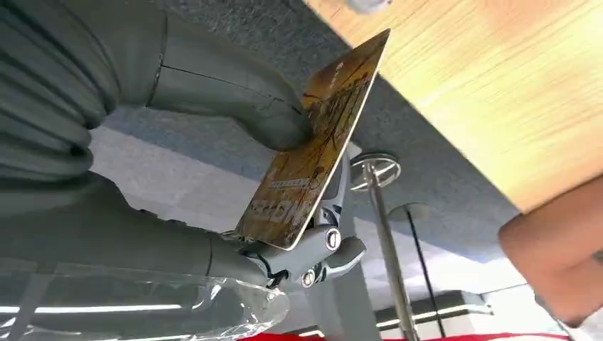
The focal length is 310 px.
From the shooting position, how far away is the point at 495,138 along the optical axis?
29.5cm

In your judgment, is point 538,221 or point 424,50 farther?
point 538,221

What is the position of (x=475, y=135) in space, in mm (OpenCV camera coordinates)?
(163, -35, 287)

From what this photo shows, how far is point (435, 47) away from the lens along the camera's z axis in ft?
0.674

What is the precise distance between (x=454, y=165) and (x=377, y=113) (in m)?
0.703

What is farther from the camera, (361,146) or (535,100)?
(361,146)

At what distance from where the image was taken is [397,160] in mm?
1650

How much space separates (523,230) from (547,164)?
144 millimetres

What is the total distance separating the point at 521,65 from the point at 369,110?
3.666 feet

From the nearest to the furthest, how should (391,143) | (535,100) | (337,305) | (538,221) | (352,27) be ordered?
1. (352,27)
2. (535,100)
3. (538,221)
4. (337,305)
5. (391,143)

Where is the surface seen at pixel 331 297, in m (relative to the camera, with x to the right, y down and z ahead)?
(0.106, 0.445, 1.092)

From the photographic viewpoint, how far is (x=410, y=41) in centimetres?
20.0

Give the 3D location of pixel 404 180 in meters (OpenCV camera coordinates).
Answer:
(0.617, 0.046, 1.842)

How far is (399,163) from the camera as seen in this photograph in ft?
5.512

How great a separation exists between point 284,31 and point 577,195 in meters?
0.882

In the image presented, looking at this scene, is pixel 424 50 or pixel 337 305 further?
pixel 337 305

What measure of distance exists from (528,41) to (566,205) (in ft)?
1.014

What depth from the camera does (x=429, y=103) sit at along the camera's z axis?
0.811ft

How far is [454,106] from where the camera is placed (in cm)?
25.3

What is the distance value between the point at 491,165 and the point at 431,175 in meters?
1.598

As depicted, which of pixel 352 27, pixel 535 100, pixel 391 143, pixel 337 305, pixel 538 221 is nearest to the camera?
pixel 352 27

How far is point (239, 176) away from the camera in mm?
1634

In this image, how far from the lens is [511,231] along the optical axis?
0.463 meters
